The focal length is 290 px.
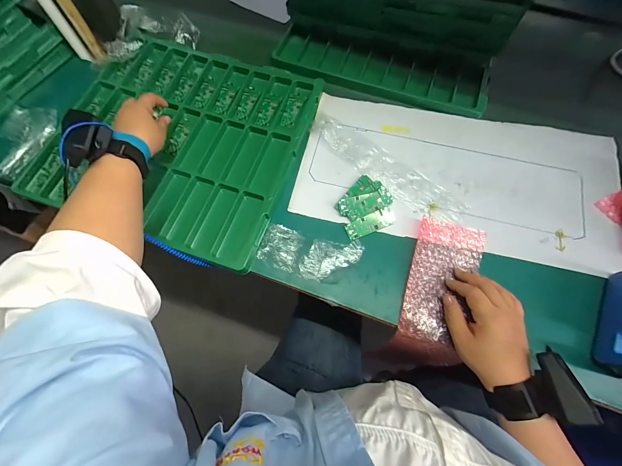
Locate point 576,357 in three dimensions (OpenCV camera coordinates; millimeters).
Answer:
(345, 162, 373)

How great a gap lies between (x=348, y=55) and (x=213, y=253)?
45.2 centimetres

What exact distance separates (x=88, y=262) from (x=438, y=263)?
406 millimetres

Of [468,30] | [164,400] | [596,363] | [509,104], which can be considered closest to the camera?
[164,400]

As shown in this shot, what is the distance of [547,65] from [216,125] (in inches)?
29.28

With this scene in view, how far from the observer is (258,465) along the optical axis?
0.628 feet

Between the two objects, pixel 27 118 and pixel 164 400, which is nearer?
pixel 164 400

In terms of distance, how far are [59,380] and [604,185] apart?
2.265 feet

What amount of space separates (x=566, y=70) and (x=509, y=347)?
63.4 cm

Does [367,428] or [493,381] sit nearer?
[367,428]

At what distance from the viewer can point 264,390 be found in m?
0.49

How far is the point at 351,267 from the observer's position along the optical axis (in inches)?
16.48

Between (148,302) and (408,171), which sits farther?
(408,171)

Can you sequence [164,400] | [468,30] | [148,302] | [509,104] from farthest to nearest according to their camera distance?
[509,104] → [468,30] → [148,302] → [164,400]

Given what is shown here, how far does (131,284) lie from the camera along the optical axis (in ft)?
0.86

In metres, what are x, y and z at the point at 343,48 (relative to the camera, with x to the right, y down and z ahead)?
(0.064, -0.360, 0.558)

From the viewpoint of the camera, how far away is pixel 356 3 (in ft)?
1.61

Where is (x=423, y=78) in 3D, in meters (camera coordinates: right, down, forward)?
(0.207, -0.286, 0.531)

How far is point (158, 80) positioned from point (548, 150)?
701 mm

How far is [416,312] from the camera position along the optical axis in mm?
388

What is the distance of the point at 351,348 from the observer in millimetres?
569

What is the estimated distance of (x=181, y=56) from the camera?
54.1 centimetres

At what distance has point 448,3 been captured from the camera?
0.46m
